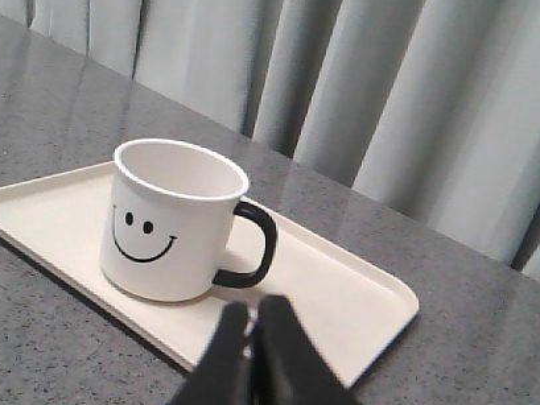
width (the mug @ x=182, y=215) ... 115 mm
